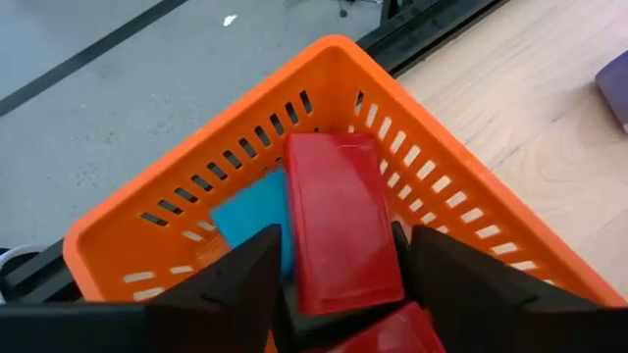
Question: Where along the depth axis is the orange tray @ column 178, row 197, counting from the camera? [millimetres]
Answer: I'd say 110 millimetres.

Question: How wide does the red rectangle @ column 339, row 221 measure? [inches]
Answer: I'd say 1.2 inches.

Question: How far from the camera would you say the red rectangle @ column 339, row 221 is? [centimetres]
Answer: The red rectangle @ column 339, row 221 sits about 10.5 centimetres away.

